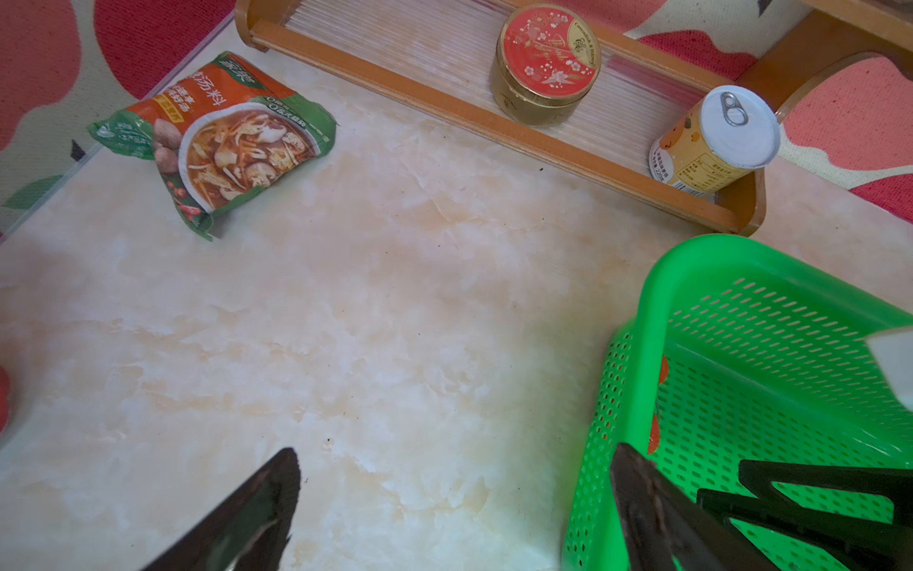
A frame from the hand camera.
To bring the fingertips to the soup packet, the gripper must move 17.5 cm to the left, 7.4 cm up and 21.4 cm forward.
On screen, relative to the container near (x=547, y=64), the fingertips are lower.
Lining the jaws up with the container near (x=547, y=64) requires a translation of 8.8 cm to the right and 12.1 cm up.
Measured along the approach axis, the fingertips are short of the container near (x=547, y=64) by 28.1 cm.
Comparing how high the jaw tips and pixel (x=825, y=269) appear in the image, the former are lower.
